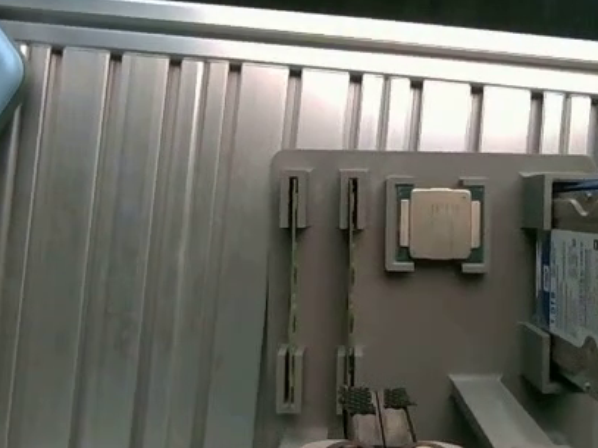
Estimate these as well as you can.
Kindly provide the distance between the grey holder @ 321,174 and the tabletop @ 130,271. No need to be exact. -> 0.14 metres.
what is distance of the tabletop @ 130,271 to the camera
No need to be exact. -> 0.39 metres.
depth from camera for the point at 16,428
No need to be exact. -> 0.40 metres.
Give me the depth of the ram @ 351,285. No need to be exact. -> 0.36 metres.
Can you measure the ram @ 351,285 to the point at 190,213? No need to be exact. -> 0.12 metres.
From the point at 303,222, how far is the point at 224,307? No need to be exact. -> 0.08 metres.
